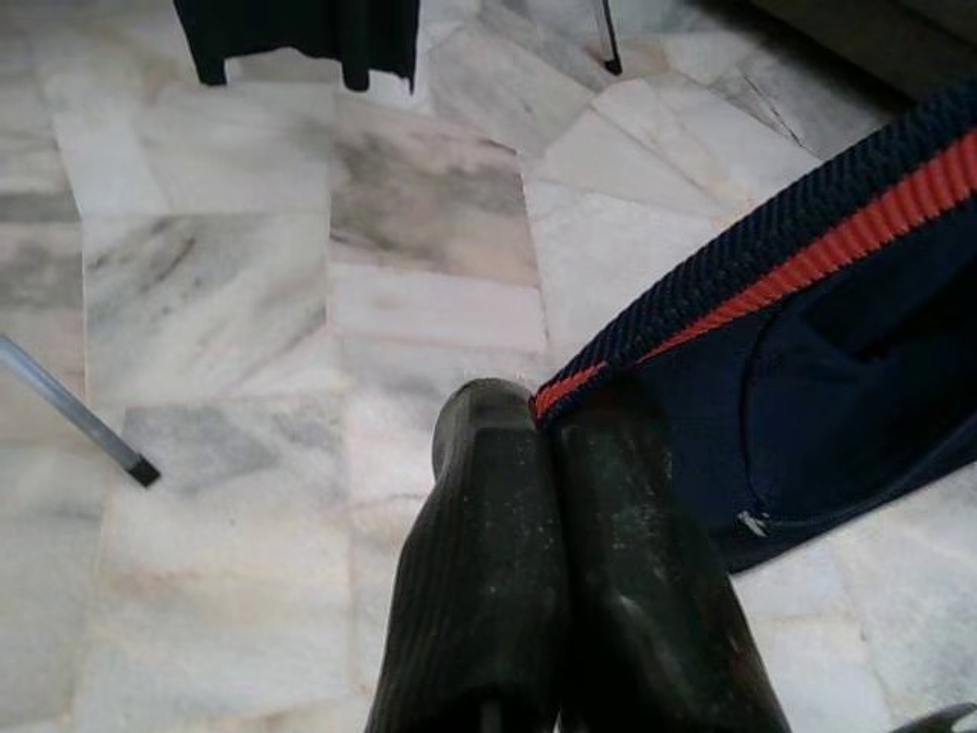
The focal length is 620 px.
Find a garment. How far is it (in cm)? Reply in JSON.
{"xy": [368, 34], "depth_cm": 79.4}
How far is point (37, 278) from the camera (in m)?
0.830
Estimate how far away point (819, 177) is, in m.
0.060
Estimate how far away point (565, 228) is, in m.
0.993
